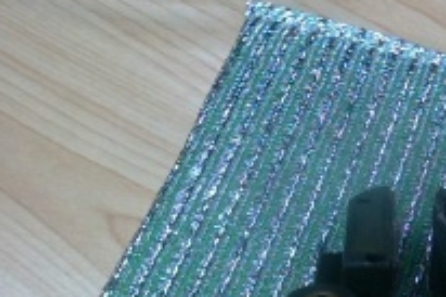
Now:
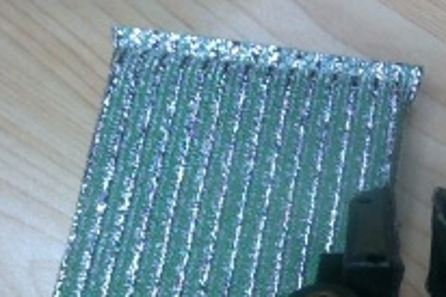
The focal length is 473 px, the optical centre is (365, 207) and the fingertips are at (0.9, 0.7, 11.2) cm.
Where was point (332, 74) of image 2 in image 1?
out of view
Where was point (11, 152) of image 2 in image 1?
[160, 165]
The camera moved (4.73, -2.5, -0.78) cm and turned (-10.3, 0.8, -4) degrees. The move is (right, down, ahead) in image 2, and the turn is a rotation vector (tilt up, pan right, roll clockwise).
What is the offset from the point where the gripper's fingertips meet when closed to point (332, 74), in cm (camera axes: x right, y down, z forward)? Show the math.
Match in image 1: out of view, so can't triangulate
Depth by eye ≈ 14.5 cm
Right of the camera = (x − centre x) × depth / focal length = (332 − 365) × 14.5 / 473 = -1.0 cm
Down from the camera = (y − centre y) × depth / focal length = (74 − 207) × 14.5 / 473 = -4.1 cm
Offset = (right, down, depth) − fingertips = (-1.0, -4.1, 14.5) − (0.9, 0.7, 11.2) = (-1.9, -4.8, 3.3) cm
Is that point where the fingertips would close? no
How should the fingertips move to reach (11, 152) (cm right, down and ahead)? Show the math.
Match in image 1: (160, 165)
Lens distortion: small
With the camera's turn undone = (160, 165) rotated by (10.3, -0.8, 4) degrees = (151, 61)
Disparity in x = 151 − 11 = 140 px
Pixels from centre = 151 − 365 = -214 px
Depth = (focal length × move right − pixels from centre × move ahead) / disparity = (473 × 4.73 − (-214) × (-0.78)) / 140 = (2237.29 − 166.92) / 140 = 2070.37 / 140 = 14.8 cm
Right of the camera = (x − centre x) × depth / focal length = (11 − 365) × 14.8 / 473 = -11.1 cm
Down from the camera = (y − centre y) × depth / focal length = (152 − 207) × 14.8 / 473 = -1.7 cm
Offset = (right, down, depth) − fingertips = (-11.1, -1.7, 14.8) − (0.9, 0.7, 11.2) = (-12.0, -2.4, 3.6) cm
Is that point where the fingertips would close? no
